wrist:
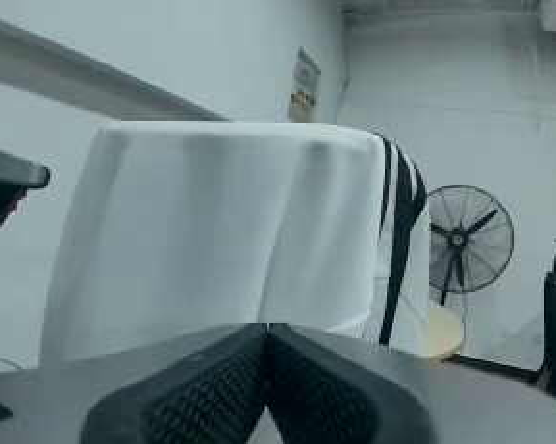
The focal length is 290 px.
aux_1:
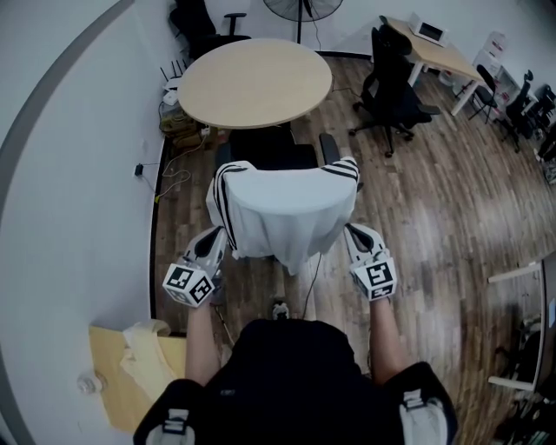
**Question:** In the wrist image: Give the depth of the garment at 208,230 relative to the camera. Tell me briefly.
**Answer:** From where the picture was taken, the garment at 208,230 is about 0.14 m away.

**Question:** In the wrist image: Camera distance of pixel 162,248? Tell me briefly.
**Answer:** Pixel 162,248 sits 0.15 m from the camera.

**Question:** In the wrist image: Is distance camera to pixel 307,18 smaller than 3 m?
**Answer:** yes

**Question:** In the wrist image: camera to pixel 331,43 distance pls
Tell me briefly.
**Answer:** In camera coordinates, pixel 331,43 has a depth of 2.37 m.

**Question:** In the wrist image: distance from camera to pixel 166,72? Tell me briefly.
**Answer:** The camera sees pixel 166,72 at a depth of 1.10 m.

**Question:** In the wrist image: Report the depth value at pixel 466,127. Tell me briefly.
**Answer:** The range from the camera to pixel 466,127 is 2.19 m.

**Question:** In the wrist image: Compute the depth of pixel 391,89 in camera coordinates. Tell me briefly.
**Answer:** Along the camera's viewing axis, pixel 391,89 is 2.49 m out.

